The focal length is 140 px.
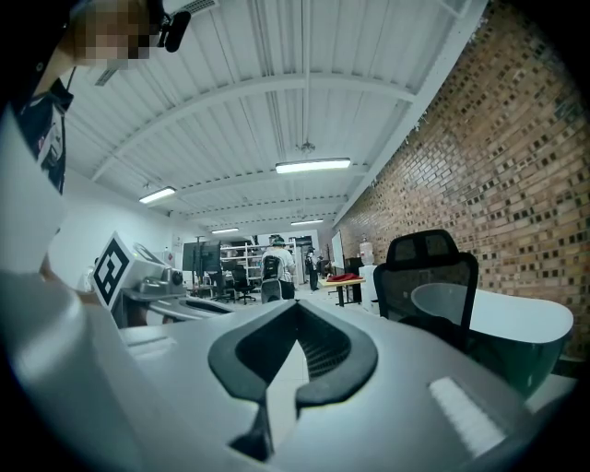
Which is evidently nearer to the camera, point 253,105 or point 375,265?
point 253,105

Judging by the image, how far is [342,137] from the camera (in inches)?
74.46

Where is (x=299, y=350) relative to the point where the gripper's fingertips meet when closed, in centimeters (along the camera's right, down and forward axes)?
(0.7, 131.3, 120.4)

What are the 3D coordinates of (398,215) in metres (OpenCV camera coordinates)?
(1.473, -0.248, 1.793)

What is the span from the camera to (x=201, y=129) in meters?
1.411

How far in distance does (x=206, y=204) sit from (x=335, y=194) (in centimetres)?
373.2

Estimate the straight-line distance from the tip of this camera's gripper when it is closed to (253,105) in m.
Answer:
2.030

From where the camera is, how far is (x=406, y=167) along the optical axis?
1.469 m

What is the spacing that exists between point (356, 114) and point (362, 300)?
10.282ft

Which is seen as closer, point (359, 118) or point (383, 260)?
point (359, 118)

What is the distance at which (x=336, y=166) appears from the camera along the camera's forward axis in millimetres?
1979

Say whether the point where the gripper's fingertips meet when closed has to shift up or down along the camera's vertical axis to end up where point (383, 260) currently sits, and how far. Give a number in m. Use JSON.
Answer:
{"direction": "down", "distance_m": 0.463}

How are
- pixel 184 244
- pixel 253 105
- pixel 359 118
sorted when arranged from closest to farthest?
pixel 253 105 → pixel 359 118 → pixel 184 244

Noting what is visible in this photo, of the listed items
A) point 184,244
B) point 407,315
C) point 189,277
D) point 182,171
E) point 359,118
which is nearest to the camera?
point 407,315

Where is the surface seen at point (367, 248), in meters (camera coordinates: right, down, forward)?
(1.287, 0.310, 2.457)

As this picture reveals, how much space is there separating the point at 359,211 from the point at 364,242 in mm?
962

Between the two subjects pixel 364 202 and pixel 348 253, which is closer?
pixel 364 202

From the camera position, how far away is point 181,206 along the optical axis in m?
3.384

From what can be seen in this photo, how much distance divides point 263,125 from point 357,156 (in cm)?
174.2

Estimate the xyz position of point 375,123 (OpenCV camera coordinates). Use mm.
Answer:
(1126, -1592, 1584)

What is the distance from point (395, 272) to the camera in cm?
61.6

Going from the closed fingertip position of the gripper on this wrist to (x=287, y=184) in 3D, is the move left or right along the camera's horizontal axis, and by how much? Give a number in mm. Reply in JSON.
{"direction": "left", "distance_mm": 272}

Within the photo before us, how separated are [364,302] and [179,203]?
5.183 metres

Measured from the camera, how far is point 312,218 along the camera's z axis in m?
4.856

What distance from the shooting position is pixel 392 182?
1.817 meters

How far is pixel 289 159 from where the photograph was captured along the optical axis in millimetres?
2344

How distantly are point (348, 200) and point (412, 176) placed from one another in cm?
242.0
